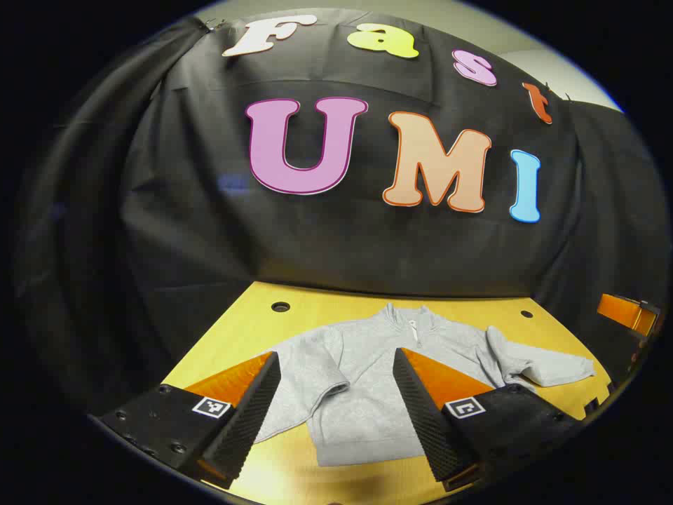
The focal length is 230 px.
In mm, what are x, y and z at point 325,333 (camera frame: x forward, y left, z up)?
(459, 24, -200)

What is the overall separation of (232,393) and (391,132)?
0.600 meters

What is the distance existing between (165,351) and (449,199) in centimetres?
111.4

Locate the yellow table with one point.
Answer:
(311, 301)

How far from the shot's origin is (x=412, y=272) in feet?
2.055

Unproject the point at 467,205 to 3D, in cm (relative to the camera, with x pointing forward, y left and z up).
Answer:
(54.6, -37.1, 15.2)

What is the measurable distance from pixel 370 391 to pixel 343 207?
0.471m

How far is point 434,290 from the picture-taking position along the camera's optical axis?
0.643 metres

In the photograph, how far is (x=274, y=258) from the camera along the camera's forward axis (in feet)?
2.087

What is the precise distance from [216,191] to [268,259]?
276 millimetres

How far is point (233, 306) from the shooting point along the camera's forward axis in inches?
20.78

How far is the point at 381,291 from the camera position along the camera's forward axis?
65.6cm

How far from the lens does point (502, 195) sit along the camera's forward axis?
529mm

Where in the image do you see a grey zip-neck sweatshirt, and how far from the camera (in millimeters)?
(367,393), 308 millimeters

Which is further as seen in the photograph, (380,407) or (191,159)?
(191,159)

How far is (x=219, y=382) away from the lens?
87mm

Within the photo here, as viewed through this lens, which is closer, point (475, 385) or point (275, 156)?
point (475, 385)

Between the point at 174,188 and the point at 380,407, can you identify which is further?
the point at 174,188

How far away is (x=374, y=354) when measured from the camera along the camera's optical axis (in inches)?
16.06
